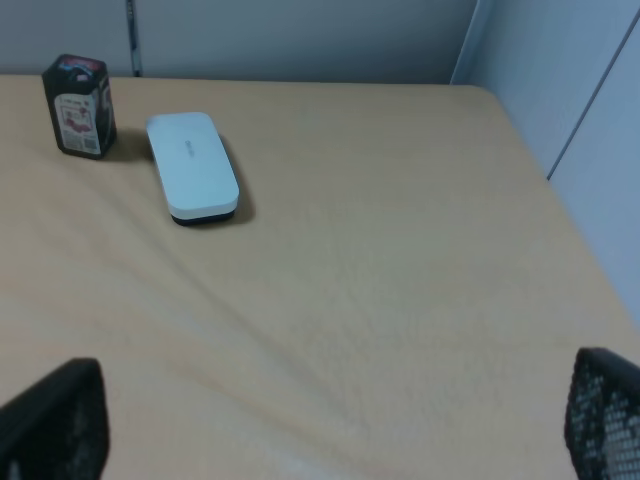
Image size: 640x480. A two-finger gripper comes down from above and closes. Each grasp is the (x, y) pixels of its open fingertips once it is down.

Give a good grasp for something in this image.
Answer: [[42, 92], [116, 107]]

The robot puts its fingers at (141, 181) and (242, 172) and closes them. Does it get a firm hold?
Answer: Yes

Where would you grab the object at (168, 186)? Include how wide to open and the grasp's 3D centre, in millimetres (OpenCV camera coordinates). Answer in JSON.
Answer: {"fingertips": [[144, 178], [236, 166]], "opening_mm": 83, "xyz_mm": [-118, -62, 551]}

